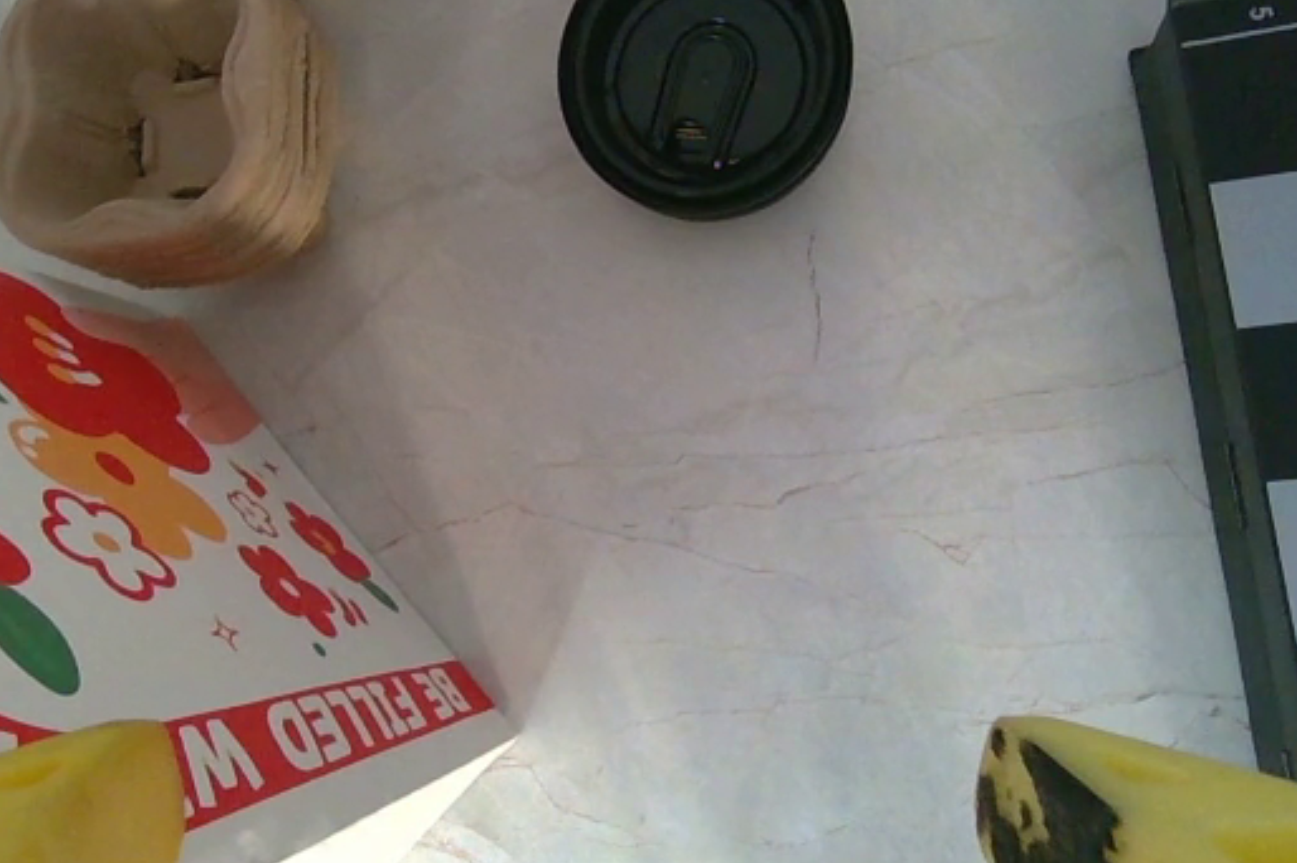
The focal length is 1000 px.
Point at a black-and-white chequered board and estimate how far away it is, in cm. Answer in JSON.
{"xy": [1280, 369], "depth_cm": 25.0}
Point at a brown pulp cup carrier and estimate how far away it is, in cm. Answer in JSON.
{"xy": [145, 66], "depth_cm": 35.6}
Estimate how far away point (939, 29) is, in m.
0.33
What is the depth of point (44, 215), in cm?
32.1
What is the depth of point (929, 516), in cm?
30.5
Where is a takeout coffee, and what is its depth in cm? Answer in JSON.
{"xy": [705, 61], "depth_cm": 31.9}
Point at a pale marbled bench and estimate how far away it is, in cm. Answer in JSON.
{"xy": [851, 546], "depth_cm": 31.0}
